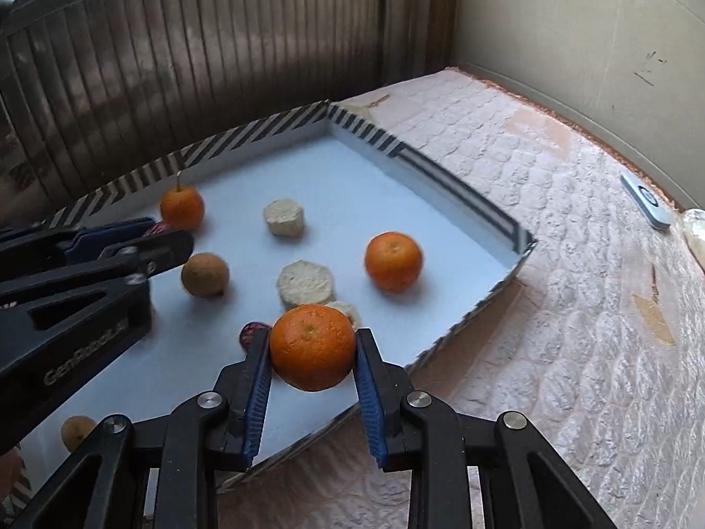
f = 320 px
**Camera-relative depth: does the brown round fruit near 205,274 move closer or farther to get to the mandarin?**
closer

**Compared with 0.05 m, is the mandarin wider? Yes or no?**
no

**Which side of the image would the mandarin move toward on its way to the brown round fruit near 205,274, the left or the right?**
left

